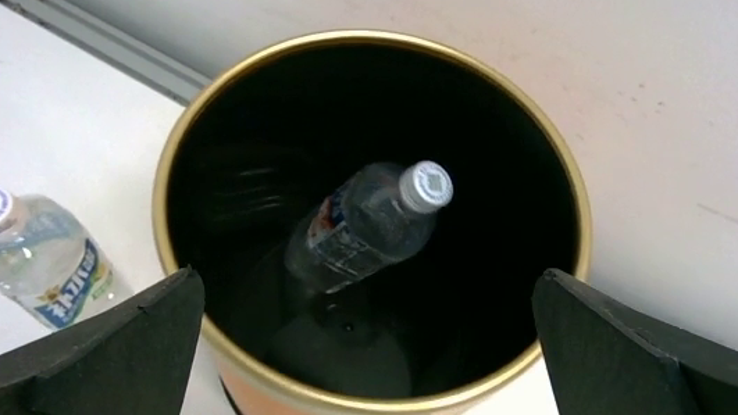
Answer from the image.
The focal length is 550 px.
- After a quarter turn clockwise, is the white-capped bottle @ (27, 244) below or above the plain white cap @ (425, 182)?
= above
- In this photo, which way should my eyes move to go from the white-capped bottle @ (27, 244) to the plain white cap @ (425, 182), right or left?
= right
